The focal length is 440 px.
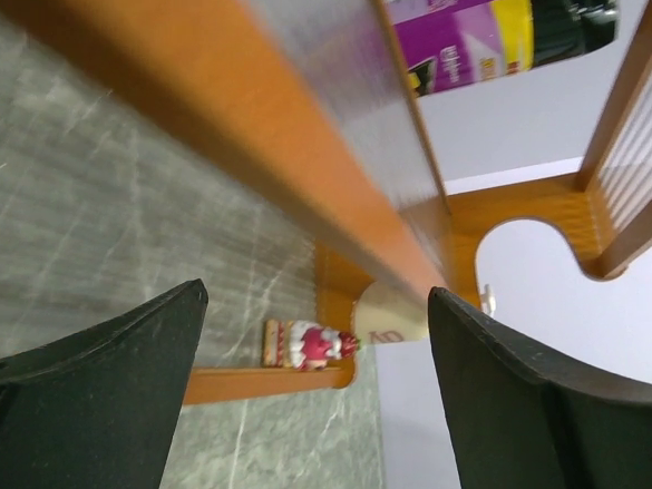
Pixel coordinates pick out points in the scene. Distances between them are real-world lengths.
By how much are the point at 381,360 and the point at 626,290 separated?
1.259ft

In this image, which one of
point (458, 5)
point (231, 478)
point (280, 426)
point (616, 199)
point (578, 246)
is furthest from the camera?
point (578, 246)

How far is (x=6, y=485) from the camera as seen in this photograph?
0.066m

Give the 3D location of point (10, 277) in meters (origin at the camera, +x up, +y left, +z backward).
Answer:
(-0.014, 0.130, -0.180)

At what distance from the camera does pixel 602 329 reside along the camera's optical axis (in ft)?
2.070

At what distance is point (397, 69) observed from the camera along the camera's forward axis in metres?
0.237

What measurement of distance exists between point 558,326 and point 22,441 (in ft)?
2.348

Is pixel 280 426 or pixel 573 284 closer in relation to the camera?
pixel 280 426

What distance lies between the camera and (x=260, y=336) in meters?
0.362

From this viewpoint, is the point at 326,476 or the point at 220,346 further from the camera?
the point at 326,476

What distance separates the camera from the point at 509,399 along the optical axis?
3.11 inches

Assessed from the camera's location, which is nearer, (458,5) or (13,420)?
(13,420)

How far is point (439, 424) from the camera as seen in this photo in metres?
0.681

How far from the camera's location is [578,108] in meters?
0.567

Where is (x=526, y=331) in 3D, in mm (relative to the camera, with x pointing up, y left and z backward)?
(-134, -310, -667)

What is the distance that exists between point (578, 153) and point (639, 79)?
1.606 feet

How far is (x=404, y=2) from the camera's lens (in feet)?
0.882

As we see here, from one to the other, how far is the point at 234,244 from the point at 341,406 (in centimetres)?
27.2

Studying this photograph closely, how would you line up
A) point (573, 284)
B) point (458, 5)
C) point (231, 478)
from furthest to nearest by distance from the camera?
1. point (573, 284)
2. point (231, 478)
3. point (458, 5)

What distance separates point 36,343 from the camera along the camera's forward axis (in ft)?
0.609

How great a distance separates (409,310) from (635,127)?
27.0 cm

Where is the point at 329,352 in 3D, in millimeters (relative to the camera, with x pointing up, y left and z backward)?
(-86, -3, -349)

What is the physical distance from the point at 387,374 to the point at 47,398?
698 mm
